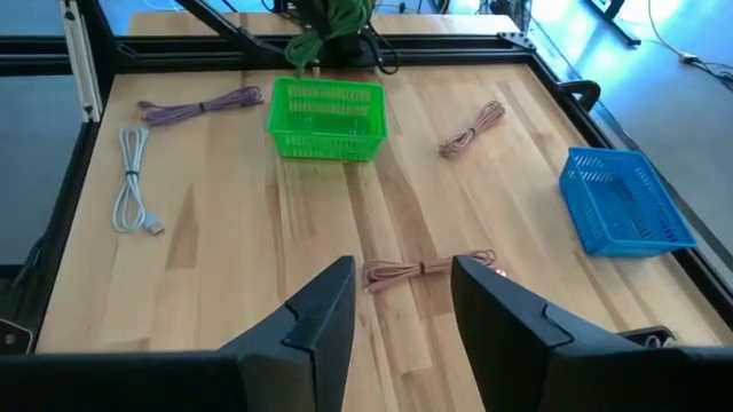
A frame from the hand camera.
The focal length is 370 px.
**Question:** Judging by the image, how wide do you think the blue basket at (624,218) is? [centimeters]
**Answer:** 13

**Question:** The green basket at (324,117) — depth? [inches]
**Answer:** 22

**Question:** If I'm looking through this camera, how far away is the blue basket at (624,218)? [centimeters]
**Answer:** 51

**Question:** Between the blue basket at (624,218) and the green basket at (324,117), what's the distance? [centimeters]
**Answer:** 45

